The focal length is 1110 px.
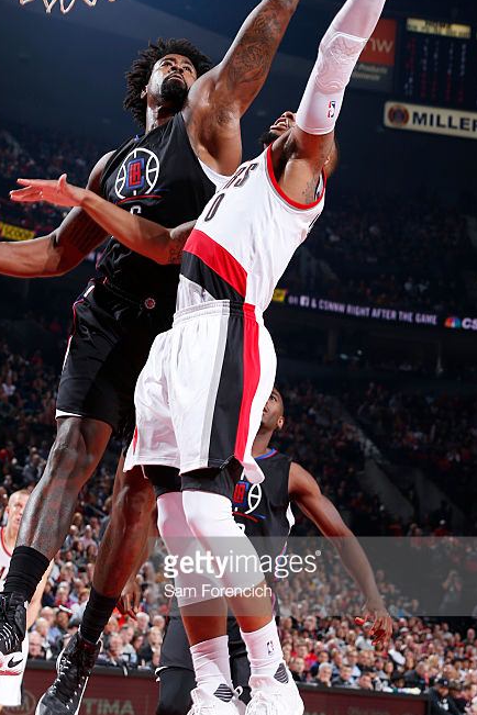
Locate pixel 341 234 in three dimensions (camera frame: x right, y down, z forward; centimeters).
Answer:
(275, -329, 2972)

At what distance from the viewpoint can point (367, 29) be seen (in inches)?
149

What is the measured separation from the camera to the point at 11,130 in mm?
26678

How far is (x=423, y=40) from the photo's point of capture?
26484 millimetres

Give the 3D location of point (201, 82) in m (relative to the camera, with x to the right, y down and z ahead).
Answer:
(-0.14, -1.05, 4.26)

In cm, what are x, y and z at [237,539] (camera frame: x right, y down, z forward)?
(0, 60, 364)

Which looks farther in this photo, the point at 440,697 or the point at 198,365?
the point at 440,697

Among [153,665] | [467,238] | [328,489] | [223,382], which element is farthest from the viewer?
[467,238]

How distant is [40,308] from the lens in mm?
25972

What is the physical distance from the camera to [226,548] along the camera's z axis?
3.64m

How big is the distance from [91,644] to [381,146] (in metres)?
29.3

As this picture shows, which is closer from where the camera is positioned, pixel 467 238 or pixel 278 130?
pixel 278 130

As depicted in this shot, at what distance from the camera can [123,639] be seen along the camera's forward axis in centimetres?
1271

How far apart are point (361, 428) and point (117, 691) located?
53.4ft

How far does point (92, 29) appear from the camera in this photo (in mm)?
27023

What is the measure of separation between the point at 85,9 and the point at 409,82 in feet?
25.5

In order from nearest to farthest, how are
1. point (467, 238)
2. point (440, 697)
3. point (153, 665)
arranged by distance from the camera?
point (153, 665) < point (440, 697) < point (467, 238)

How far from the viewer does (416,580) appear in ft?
72.0

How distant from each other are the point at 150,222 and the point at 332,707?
11.7 meters

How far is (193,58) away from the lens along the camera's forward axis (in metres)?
4.76

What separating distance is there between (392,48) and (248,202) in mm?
23656

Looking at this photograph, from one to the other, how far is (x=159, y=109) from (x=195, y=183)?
0.49m

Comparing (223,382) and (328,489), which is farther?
(328,489)
